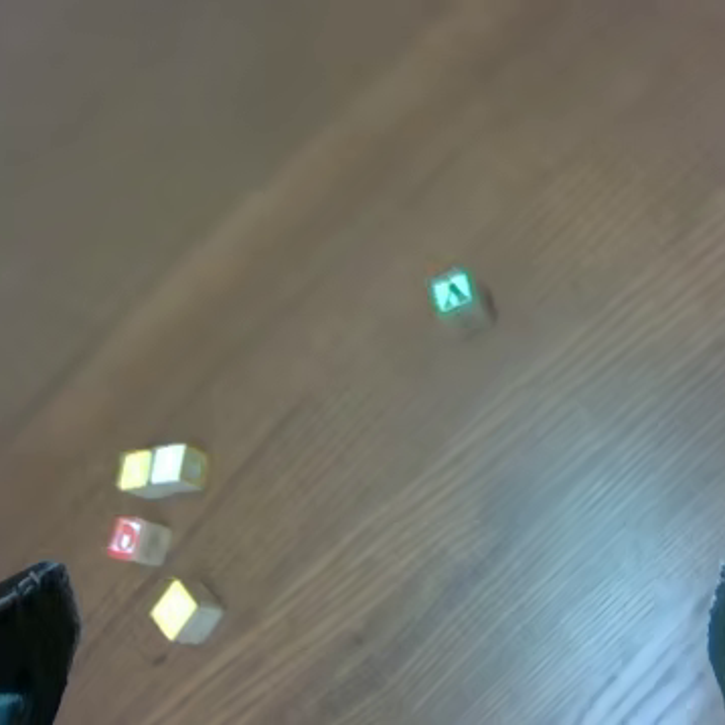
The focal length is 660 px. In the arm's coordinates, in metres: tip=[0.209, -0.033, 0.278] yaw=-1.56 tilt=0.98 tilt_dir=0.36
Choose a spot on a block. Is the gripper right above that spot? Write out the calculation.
Block: pixel (185, 612)
Spot straight below the gripper: (656, 665)
Gap right in the picture ≈ -0.294 m
Gap up in the picture ≈ 0.034 m
Picture right, in the arm's axes = (cos(yaw), sin(yaw)) = (cos(-1.56), sin(-1.56)) = (0.011, -1.000)
Picture up, in the arm's axes = (-sin(yaw), cos(yaw)) = (1.000, 0.011)
Move = gap right · picture right + gap up · picture up = -0.294 · (0.011, -1.000) + 0.034 · (1.000, 0.011) = (0.031, 0.294) m
Goal = tip + move = (0.209, -0.033) + (0.031, 0.294) = (0.240, 0.261) m
Distance to move = √(0.031² + 0.294²) = 0.296 m
Lined up (within 0.02 m)? 0.296 ≥ 0.02, so no
